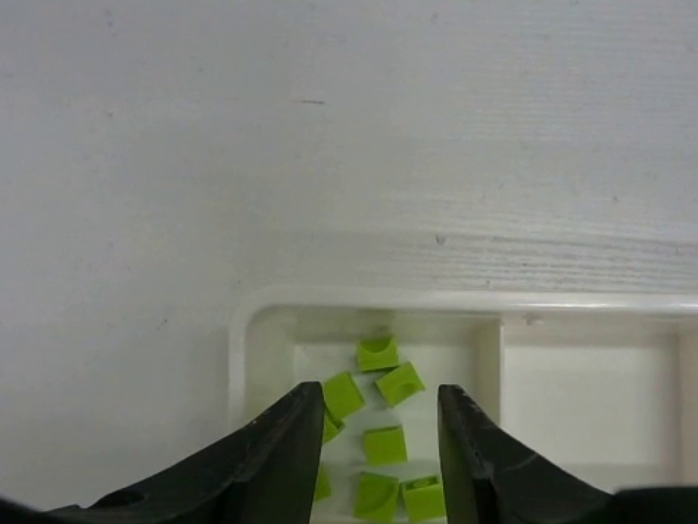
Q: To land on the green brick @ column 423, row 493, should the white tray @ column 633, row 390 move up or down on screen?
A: down
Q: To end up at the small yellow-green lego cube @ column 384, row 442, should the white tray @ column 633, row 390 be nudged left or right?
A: left
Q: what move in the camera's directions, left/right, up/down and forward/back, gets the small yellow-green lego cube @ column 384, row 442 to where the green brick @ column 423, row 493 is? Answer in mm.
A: 15 to the right; 20 down; 1 forward
